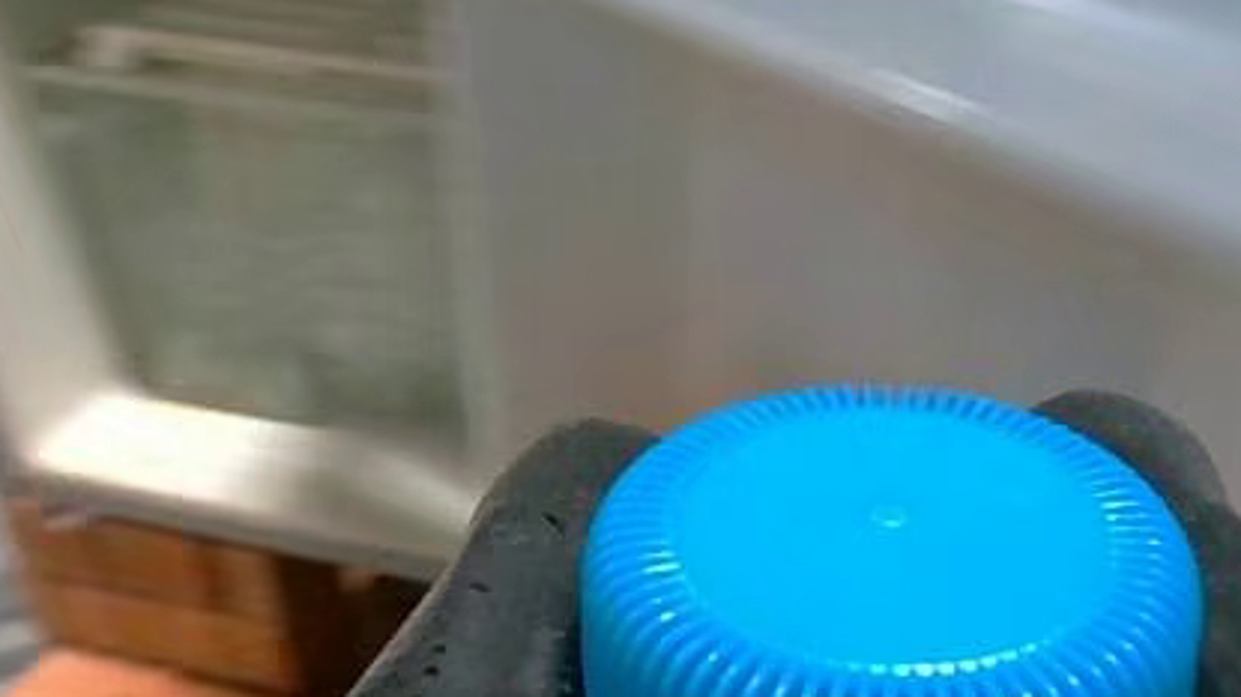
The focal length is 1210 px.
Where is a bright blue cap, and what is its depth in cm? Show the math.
Location: (892, 623)
Edges: (587, 689), (1191, 689)
Size in pixels = 1191 − 587 = 604 px
Real size ≈ 3.1 cm
Depth = focal length × real size ÷ size in pixels = 1210 × 3.1 ÷ 604 = 6.2 cm
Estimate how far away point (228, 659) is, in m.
0.83
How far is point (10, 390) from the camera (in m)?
0.73
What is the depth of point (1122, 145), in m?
0.23
